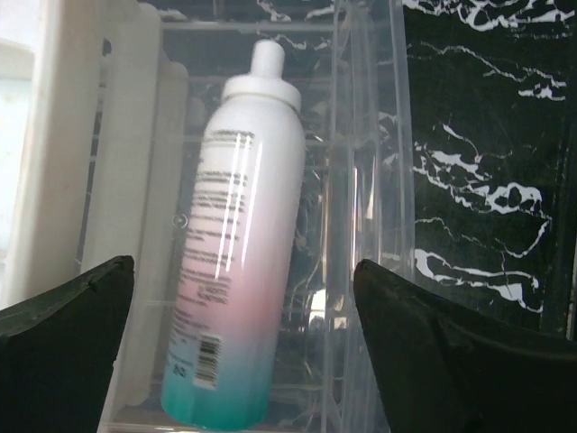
The distance from the white bottle @ column 239, row 171 to pixel column 547, row 286 is 30 cm.
In this image, the depth of pixel column 313, row 177 is roughly 33 cm.
Pixel column 396, row 370 lies at roughly 11 cm from the camera.
The range from the camera to the white bottle @ column 239, row 171 is 15 cm.
The distance of pixel column 515, row 163 from pixel column 185, row 162 is about 27 cm.
